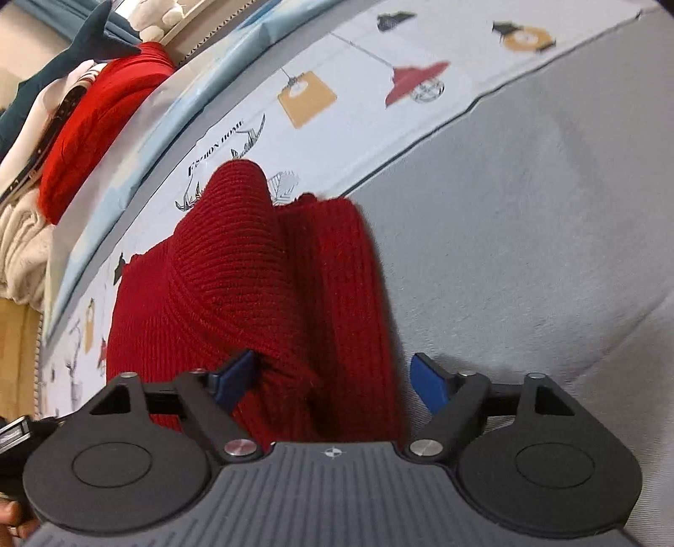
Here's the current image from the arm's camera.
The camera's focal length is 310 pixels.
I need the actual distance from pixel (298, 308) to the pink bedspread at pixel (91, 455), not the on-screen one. I don't see the pink bedspread anywhere in the frame.
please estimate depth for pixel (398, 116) Approximately 0.253 m.
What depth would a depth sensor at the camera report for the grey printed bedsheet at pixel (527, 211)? Approximately 0.174 m.
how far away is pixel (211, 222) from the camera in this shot Approximately 0.184 m.
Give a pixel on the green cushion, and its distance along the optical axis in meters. I don't see a green cushion.
